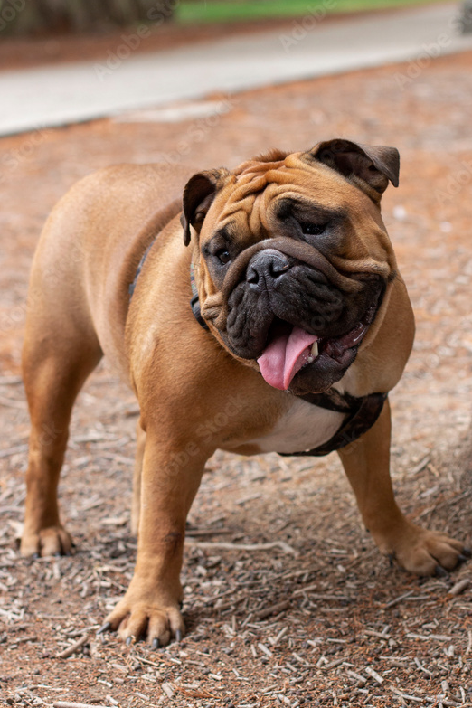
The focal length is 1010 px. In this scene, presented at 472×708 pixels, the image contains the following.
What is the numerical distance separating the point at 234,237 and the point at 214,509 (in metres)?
1.80

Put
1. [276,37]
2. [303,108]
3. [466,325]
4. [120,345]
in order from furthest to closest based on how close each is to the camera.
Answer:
1. [276,37]
2. [303,108]
3. [466,325]
4. [120,345]

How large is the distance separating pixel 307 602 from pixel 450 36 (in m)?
18.3

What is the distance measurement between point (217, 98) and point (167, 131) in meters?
2.59

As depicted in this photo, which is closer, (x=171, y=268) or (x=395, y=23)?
(x=171, y=268)

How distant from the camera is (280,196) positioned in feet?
8.92

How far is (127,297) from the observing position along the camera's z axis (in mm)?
3486

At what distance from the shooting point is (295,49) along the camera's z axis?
19472 millimetres

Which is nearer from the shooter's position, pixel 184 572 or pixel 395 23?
pixel 184 572

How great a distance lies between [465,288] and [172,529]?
3549 mm

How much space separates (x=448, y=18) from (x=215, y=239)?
24.6m

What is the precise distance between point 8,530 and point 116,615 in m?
0.98

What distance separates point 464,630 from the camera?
3.24 meters

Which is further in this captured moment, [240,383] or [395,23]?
[395,23]

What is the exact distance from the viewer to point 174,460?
124 inches

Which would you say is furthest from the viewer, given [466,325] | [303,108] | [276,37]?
[276,37]

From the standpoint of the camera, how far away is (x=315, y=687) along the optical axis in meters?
3.04

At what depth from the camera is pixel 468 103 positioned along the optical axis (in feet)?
39.1

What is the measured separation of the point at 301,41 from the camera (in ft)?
70.4

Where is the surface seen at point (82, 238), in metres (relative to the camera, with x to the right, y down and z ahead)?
(-0.58, -0.44, 3.79)

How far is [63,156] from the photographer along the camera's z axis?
9.97 m

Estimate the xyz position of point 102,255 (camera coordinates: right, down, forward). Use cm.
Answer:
(-48, -36, 366)

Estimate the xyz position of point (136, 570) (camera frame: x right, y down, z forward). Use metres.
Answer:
(-0.33, 0.71, 3.36)
